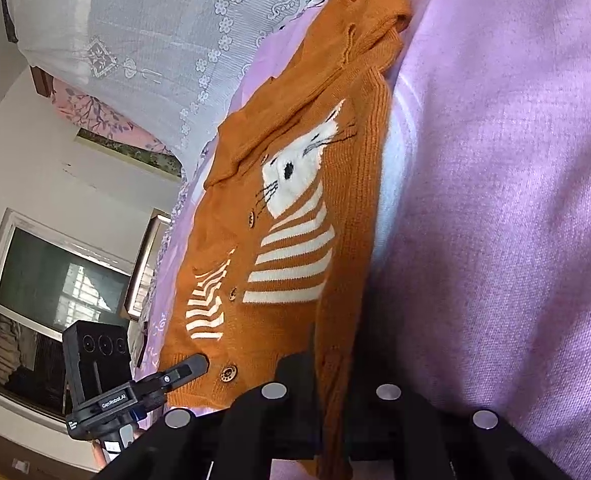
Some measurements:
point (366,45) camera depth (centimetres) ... 18.1
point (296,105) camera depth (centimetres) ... 24.2
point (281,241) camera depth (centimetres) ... 17.2
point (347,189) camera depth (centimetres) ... 12.1
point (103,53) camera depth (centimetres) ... 73.4
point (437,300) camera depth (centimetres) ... 8.4
